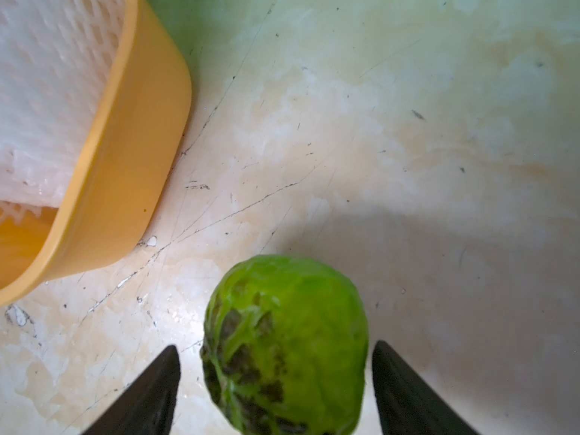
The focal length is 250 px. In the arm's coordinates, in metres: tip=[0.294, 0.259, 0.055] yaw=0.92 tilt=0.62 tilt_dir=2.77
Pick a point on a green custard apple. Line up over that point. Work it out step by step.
Green custard apple: pixel (285, 346)
Spot straight below the gripper: (272, 362)
Gap right in the image ≈ 0.007 m
Gap up in the image ≈ 0.012 m
Image right, in the arm's axes = (cos(yaw), sin(yaw)) = (cos(0.92), sin(0.92)) = (0.606, 0.796)
Image up, in the arm's axes = (-sin(yaw), cos(yaw)) = (-0.796, 0.606)
Move = gap right × image right + gap up × image up = 0.007 × (0.606, 0.796) + 0.012 × (-0.796, 0.606) = (-0.005, 0.013) m
New position = tip + move = (0.294, 0.259) + (-0.005, 0.013) = (0.289, 0.272) m
Distance to move = √((-0.005)² + 0.013²) = 0.014 m
Lined up before the move (within 0.02 m)? 0.014 < 0.02, so yes
